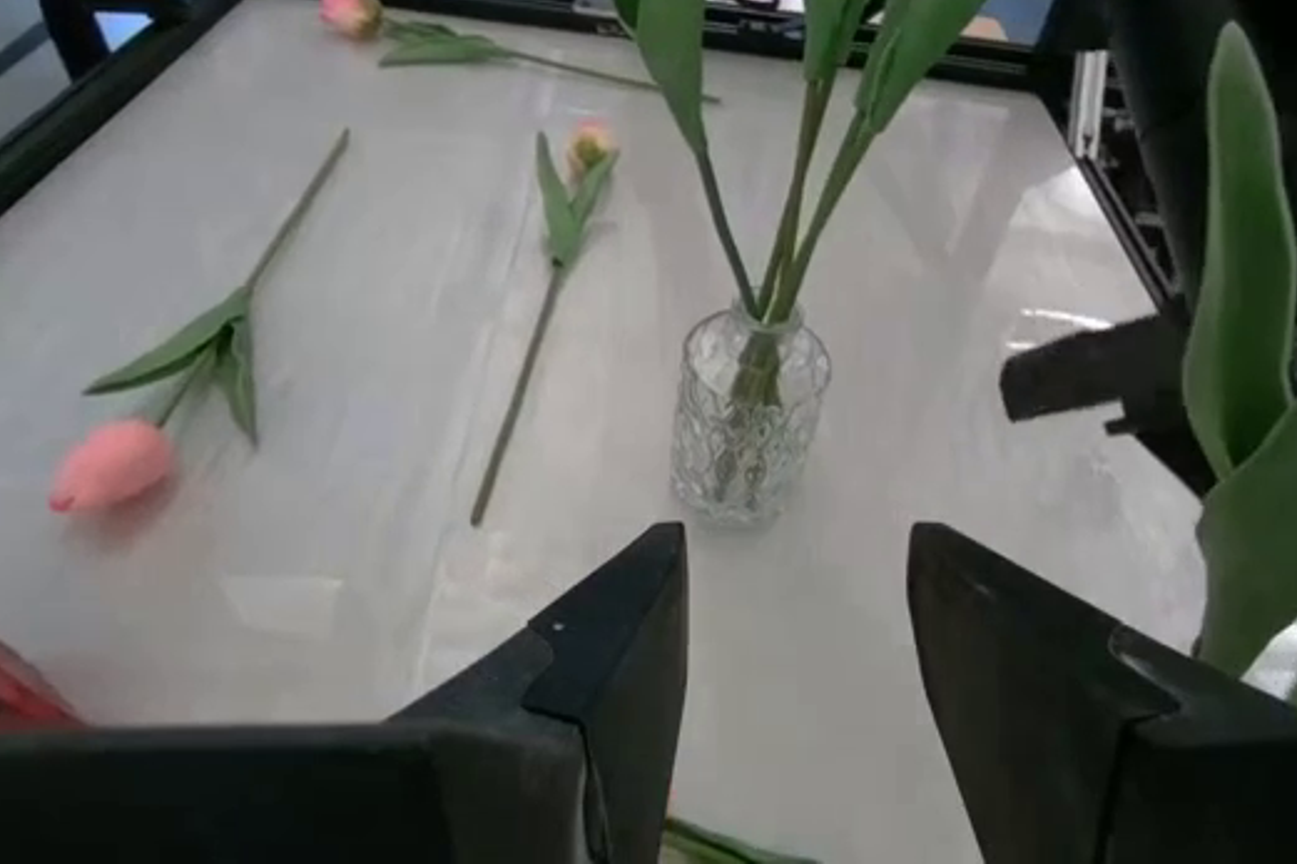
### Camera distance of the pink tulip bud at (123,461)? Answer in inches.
Approximately 12.9 in.

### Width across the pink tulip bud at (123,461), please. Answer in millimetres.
Somewhere near 31 mm.

